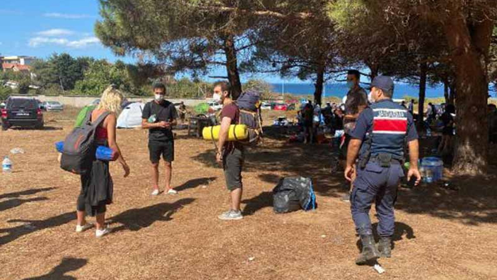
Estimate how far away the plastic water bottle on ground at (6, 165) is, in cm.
981.2
